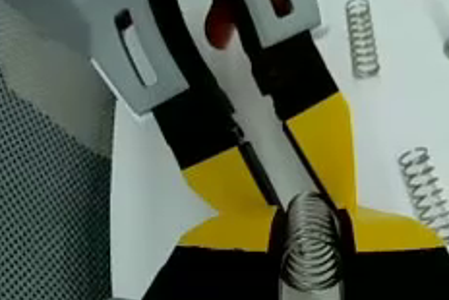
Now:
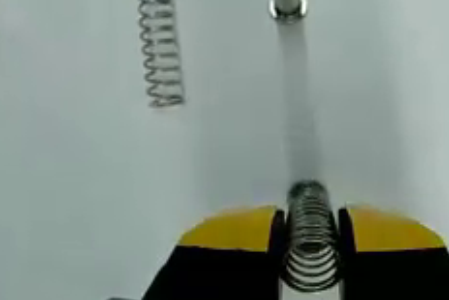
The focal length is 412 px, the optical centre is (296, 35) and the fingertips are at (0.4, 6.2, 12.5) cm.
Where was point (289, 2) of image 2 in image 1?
out of view
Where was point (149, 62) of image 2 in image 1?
[425, 214]
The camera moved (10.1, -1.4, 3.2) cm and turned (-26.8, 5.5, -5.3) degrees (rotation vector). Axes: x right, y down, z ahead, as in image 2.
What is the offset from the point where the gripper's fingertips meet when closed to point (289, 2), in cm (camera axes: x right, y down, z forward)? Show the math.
Same point in image 1: out of view, so can't triangulate
Depth ≈ 16.1 cm
Right of the camera = (x - centre x) × depth / focal length = (289 - 296) × 16.1 / 412 = -0.3 cm
Down from the camera = (y - centre y) × depth / focal length = (2 - 35) × 16.1 / 412 = -1.3 cm
From the fingertips = (right, down, depth) - fingertips = (-0.3, -1.3, 16.1) - (0.4, 6.2, 12.5) = (-0.7, -7.5, 3.6) cm
Between the fingers? no
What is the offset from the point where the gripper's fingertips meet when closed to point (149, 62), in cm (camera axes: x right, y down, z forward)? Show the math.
Same point in image 1: (425, 214)
Lens distortion: too large to triangulate
Depth ≈ 17.5 cm
Right of the camera ≈ -6.5 cm
Down from the camera ≈ 1.2 cm
From the fingertips = (right, down, depth) - fingertips = (-6.5, 1.2, 17.5) - (0.4, 6.2, 12.5) = (-6.9, -5.0, 5.0) cm
Between the fingers? no
